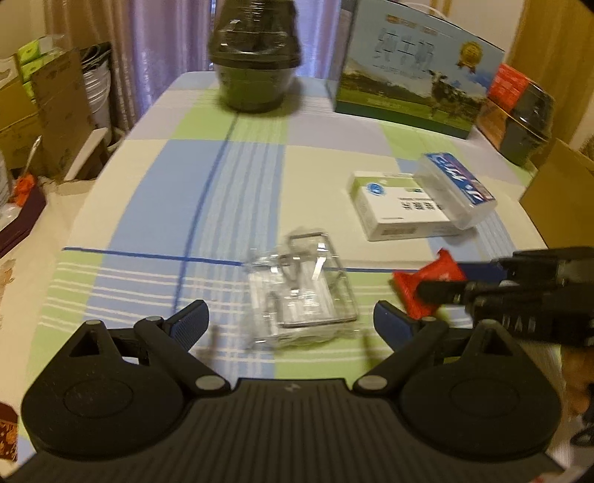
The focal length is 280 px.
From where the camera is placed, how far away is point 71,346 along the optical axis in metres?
0.064

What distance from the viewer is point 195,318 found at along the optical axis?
0.122 m

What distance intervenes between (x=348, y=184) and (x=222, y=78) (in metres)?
0.223

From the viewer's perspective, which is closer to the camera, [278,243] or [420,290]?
[420,290]

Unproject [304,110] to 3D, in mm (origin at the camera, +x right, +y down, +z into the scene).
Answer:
(18, -191, 393)

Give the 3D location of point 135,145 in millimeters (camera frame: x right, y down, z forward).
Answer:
(-195, -113, 292)

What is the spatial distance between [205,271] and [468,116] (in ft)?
1.617

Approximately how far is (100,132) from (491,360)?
4.341ft

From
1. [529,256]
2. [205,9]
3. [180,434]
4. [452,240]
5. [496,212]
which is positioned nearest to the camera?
[180,434]

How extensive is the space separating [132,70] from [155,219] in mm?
1307

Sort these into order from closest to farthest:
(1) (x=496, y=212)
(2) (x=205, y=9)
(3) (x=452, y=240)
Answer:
(3) (x=452, y=240) < (1) (x=496, y=212) < (2) (x=205, y=9)

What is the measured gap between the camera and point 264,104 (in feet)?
1.178

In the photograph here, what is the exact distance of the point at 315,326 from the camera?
17.8 cm

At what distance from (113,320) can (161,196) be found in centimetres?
12.8

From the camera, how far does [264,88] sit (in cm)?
33.0

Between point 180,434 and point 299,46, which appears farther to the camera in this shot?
point 299,46

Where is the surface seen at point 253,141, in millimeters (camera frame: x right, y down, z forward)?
(-48, -115, 320)

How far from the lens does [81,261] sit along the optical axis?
186 millimetres

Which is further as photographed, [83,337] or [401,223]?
[401,223]

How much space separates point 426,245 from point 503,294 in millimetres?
129

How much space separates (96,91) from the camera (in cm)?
86.2

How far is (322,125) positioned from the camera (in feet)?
1.213

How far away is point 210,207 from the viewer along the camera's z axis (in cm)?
24.3
